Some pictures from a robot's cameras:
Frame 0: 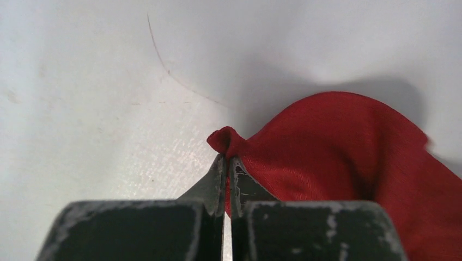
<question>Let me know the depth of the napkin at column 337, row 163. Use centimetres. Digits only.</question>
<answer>18.1</answer>
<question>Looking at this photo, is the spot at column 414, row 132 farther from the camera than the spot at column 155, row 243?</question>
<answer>Yes.</answer>
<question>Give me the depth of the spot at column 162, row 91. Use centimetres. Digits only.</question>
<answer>15.9</answer>
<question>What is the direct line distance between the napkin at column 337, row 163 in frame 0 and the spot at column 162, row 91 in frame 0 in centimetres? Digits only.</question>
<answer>14.1</answer>
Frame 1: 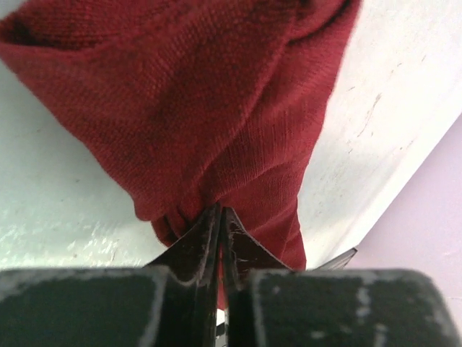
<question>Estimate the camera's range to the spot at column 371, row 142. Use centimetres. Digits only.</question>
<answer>32.3</answer>
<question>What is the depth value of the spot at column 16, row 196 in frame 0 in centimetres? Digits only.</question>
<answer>19.4</answer>
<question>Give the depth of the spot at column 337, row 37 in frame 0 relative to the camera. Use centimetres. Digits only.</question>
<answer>14.8</answer>
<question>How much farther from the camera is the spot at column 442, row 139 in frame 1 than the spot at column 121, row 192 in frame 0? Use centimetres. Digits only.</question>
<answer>57.0</answer>
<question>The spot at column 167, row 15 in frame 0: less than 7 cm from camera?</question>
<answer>No.</answer>
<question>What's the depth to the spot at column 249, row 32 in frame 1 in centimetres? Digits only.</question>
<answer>9.2</answer>
